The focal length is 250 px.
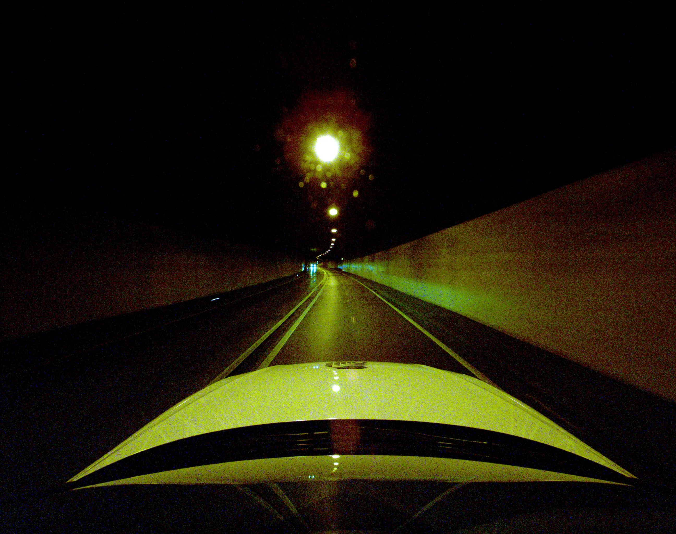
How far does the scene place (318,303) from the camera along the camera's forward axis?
34.1 ft

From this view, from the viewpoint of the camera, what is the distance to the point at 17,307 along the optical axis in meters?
4.77

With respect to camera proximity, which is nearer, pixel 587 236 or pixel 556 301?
pixel 587 236

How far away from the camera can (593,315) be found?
3.44 m

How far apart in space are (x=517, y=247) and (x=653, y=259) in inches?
86.1

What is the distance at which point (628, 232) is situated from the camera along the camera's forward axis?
304 centimetres

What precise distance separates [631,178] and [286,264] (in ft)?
95.7

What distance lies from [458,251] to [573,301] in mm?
3835

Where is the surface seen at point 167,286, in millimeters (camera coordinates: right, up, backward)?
(-6125, -724, -8836)

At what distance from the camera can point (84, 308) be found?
19.8 ft

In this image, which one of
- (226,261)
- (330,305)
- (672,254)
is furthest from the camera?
(226,261)

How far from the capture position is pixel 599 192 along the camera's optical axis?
11.0ft

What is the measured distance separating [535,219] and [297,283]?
20.1 m

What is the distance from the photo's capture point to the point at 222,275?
13.1 m

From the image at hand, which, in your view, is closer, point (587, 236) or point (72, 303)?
point (587, 236)

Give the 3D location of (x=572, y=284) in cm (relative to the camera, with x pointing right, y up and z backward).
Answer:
(342, -27, -376)

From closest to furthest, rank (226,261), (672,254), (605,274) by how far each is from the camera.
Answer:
(672,254) → (605,274) → (226,261)

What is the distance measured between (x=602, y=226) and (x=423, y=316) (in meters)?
4.51

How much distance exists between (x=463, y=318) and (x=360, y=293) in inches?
293

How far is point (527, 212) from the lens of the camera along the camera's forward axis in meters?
4.68

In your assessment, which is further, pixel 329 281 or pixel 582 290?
pixel 329 281

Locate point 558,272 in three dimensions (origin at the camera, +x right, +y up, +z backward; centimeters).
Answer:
(343, -11, -403)

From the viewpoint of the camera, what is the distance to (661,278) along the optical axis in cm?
271
